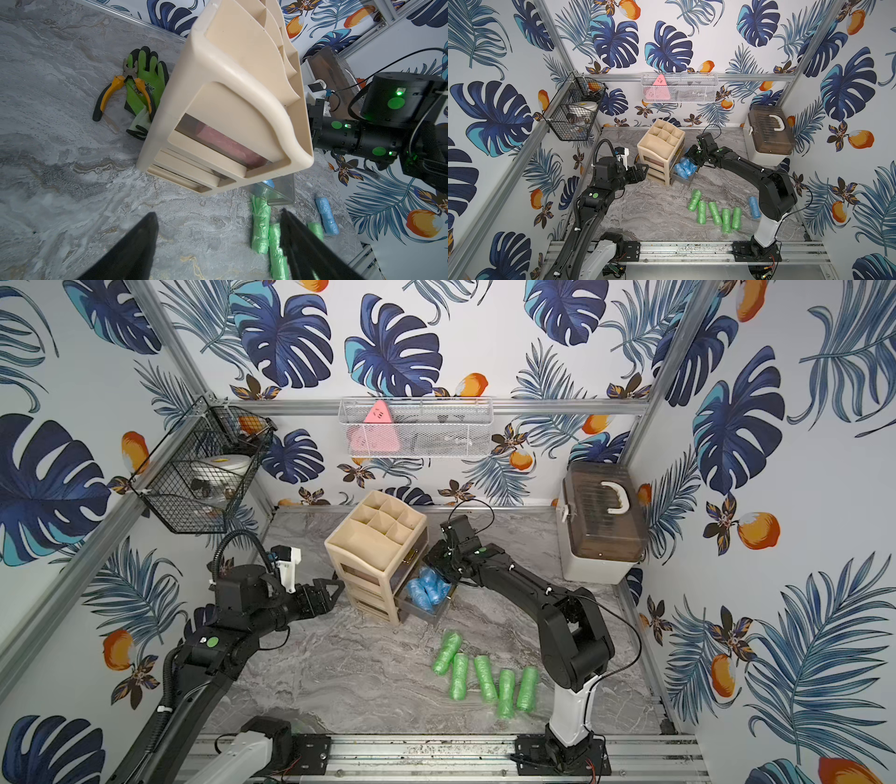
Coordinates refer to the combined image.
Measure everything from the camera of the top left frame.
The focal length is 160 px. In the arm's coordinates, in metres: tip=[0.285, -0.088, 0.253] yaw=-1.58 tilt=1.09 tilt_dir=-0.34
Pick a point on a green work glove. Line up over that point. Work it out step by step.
Green work glove: at (145, 73)
Going straight down, the gripper lands at: (148, 226)
Gap right in the picture ≈ -0.074 m
Gap up in the picture ≈ 0.301 m
Picture right, in the arm's axes = (cos(yaw), sin(yaw)) = (cos(-1.58), sin(-1.58)) = (-0.009, -1.000)
Picture up, in the arm's axes = (-sin(yaw), cos(yaw)) = (1.000, -0.009)
Move = gap right × picture right + gap up × picture up = -0.074 × (-0.009, -1.000) + 0.301 × (1.000, -0.009) = (0.302, 0.071) m
Goal = tip + move = (0.285, -0.088) + (0.302, 0.071) = (0.587, -0.017) m
Distance to move = √(0.302² + 0.071²) = 0.310 m
Already lined up (within 0.02 m)? 0.310 ≥ 0.02, so no
